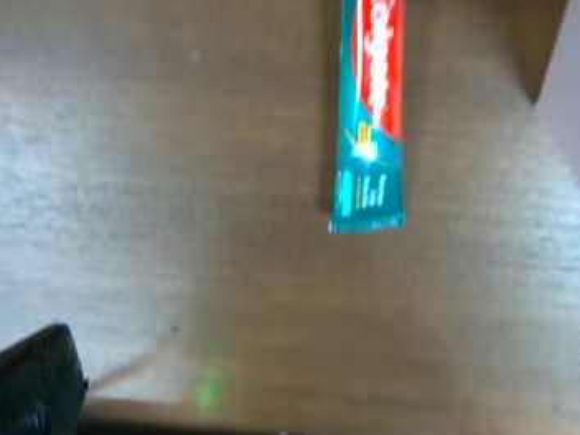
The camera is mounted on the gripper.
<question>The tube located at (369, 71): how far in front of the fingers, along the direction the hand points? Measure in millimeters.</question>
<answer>Something like 116 mm.</answer>
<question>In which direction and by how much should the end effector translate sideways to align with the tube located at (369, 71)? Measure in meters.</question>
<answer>Around 0.010 m to the right.</answer>
